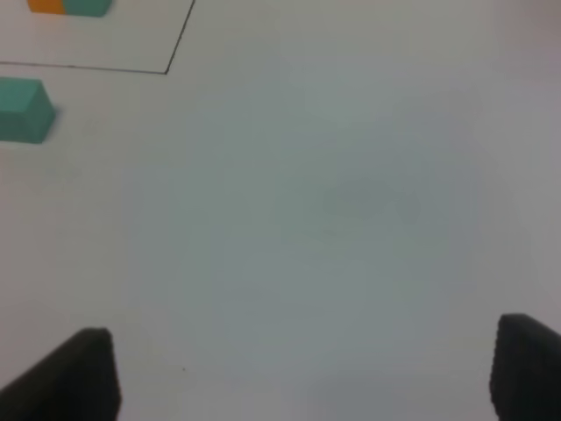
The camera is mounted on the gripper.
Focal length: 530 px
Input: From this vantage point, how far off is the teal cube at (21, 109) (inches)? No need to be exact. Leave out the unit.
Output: 18
